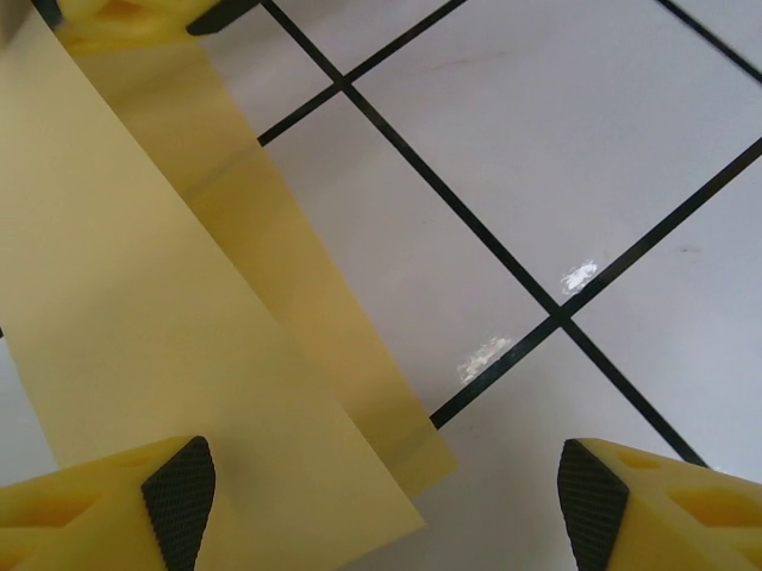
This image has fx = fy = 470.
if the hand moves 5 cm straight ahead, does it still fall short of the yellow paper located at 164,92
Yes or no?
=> Yes
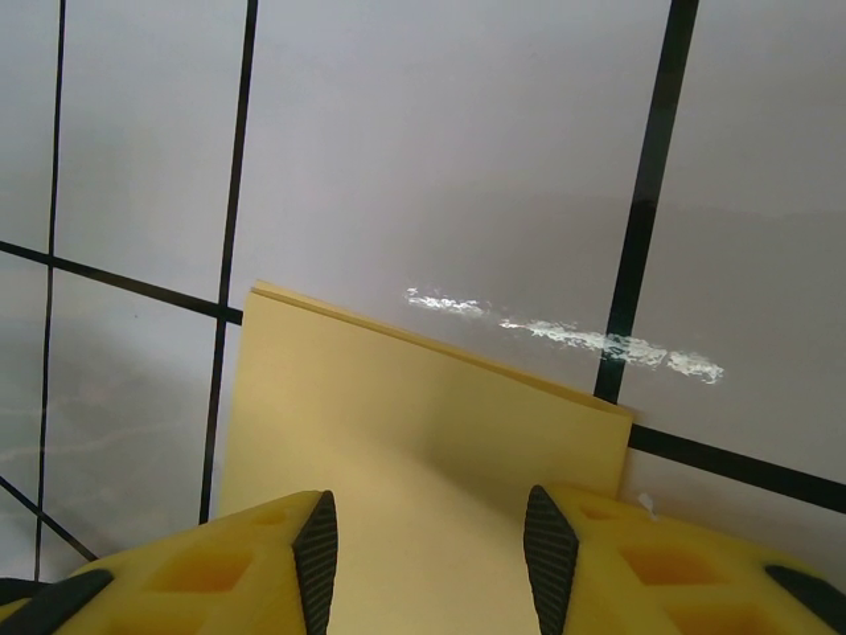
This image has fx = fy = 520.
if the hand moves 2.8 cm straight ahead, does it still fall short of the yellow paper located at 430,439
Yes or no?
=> No
